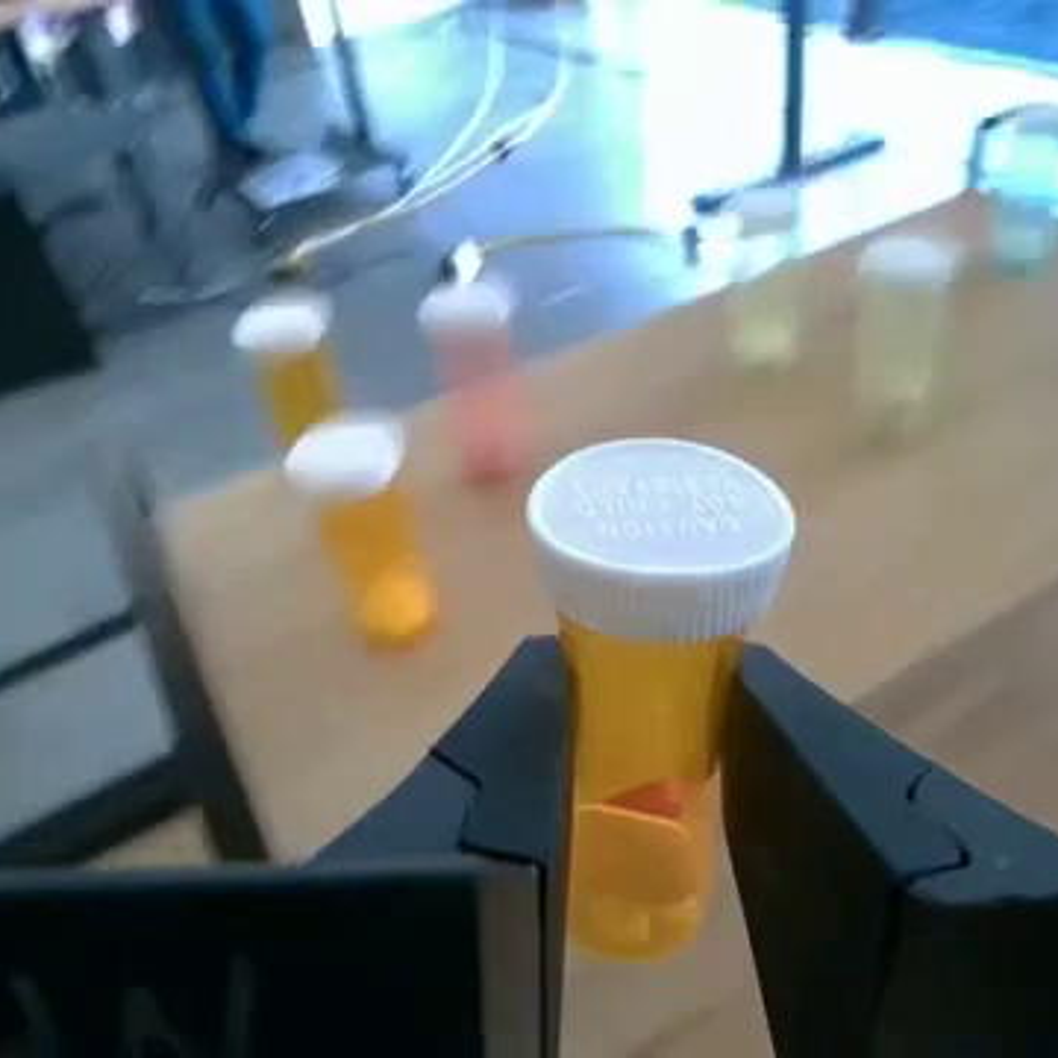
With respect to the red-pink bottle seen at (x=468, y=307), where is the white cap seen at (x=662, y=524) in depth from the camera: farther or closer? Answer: closer
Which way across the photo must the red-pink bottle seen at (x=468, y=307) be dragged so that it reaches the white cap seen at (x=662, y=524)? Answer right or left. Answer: right
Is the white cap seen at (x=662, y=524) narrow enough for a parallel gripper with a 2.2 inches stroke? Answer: yes
